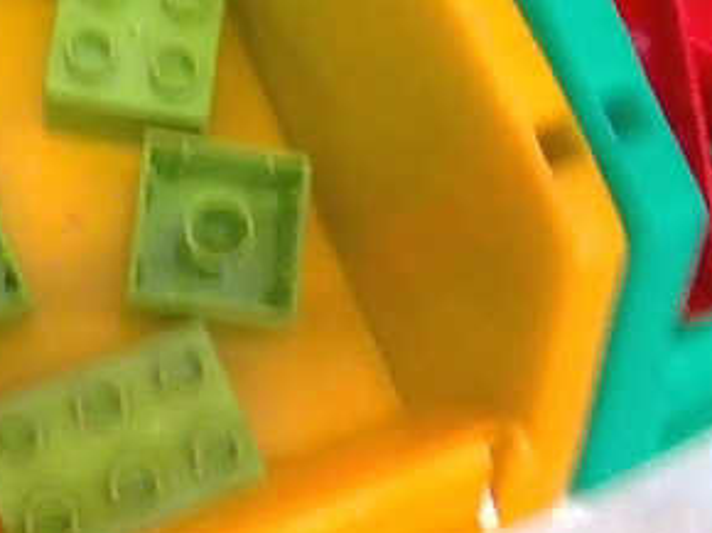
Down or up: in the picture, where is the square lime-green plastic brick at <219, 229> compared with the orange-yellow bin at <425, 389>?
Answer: up
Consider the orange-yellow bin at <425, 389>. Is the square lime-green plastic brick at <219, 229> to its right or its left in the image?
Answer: left
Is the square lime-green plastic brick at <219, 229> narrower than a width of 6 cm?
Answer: yes
